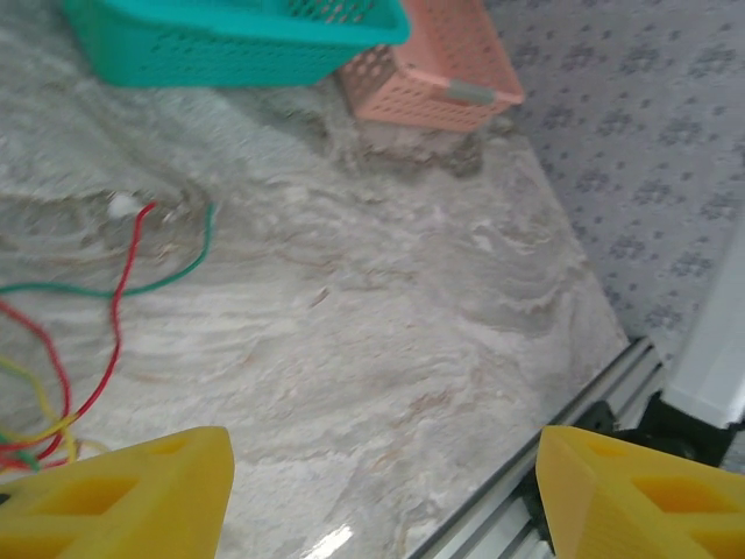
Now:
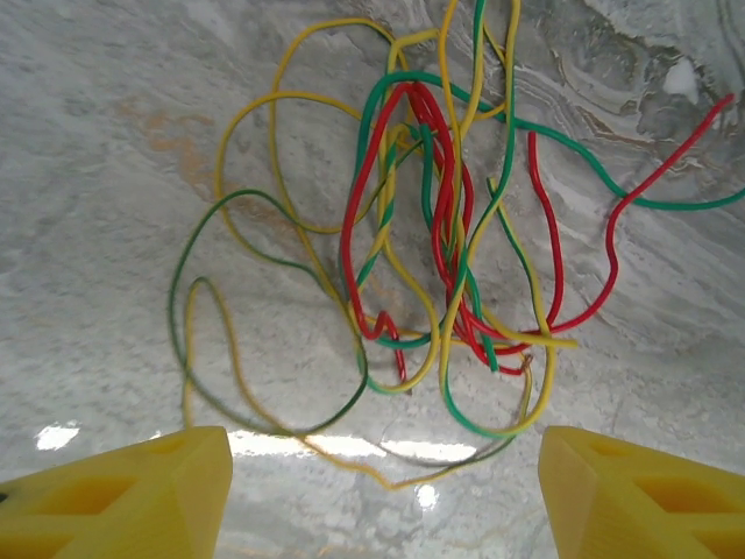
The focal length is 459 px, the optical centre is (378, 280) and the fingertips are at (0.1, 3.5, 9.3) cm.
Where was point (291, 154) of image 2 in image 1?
out of view
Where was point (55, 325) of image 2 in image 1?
out of view
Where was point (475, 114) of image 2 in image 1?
out of view
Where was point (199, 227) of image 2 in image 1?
out of view
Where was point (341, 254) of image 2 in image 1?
out of view
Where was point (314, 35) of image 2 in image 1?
out of view
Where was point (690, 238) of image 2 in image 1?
[199, 292]
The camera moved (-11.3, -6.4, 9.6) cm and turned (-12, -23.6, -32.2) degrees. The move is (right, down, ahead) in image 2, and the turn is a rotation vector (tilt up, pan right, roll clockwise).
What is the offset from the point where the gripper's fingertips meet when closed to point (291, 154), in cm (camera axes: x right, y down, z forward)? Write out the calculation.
Match in image 1: out of view, so can't triangulate
Depth by eye ≈ 15.5 cm
Right of the camera = (x − centre x) × depth ÷ focal length = (291 − 378) × 15.5 ÷ 459 = -2.9 cm
Down from the camera = (y − centre y) × depth ÷ focal length = (154 − 280) × 15.5 ÷ 459 = -4.3 cm
Offset = (right, down, depth) − fingertips = (-2.9, -4.3, 15.5) − (0.1, 3.5, 9.3) = (-3.0, -7.8, 6.2) cm
Between the fingers? no
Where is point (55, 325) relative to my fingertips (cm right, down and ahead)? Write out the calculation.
Match in image 1: out of view, so can't triangulate
Depth by eye ≈ 13.8 cm
Right of the camera ≈ -9.9 cm
Down from the camera ≈ 1.4 cm
Offset = (right, down, depth) − fingertips = (-9.9, 1.4, 13.8) − (0.1, 3.5, 9.3) = (-10.0, -2.1, 4.5) cm
Between the fingers? no
